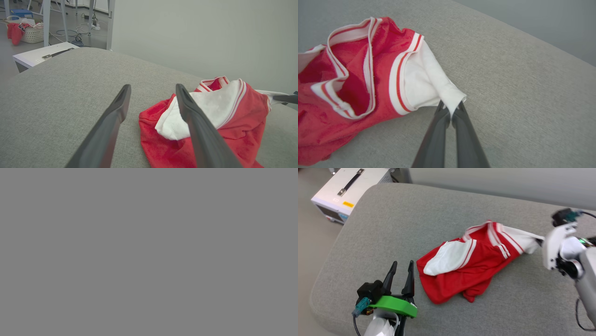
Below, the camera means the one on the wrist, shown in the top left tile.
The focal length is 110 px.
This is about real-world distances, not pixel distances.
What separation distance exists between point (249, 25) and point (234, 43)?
9.4cm

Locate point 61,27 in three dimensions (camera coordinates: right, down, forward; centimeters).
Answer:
(-114.5, -69.7, 145.5)

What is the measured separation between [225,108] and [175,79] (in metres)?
0.20

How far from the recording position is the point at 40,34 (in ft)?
3.19

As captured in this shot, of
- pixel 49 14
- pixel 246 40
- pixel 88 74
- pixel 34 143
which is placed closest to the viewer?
pixel 34 143

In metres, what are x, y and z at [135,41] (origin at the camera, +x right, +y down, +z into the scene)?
(-0.079, -0.223, 0.660)

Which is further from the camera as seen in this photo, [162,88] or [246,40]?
[246,40]

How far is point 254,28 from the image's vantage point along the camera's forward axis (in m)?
0.52

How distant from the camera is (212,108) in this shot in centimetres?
19.9

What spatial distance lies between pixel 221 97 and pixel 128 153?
0.18 metres

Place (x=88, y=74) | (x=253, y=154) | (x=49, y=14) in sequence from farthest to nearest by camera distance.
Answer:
(x=49, y=14)
(x=88, y=74)
(x=253, y=154)

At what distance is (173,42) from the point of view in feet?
2.04

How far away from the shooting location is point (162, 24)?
580 mm

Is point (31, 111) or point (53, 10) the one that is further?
point (53, 10)

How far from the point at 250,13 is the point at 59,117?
769mm

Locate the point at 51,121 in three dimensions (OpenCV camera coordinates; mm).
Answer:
(-157, 67, 177)

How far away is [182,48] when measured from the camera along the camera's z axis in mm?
629

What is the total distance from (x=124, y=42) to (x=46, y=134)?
23.52 inches

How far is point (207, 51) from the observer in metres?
0.61

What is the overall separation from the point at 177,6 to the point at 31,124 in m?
0.63

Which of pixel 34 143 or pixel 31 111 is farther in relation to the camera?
pixel 31 111

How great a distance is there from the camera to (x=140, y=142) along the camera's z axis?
0.600ft

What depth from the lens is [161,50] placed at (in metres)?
0.66
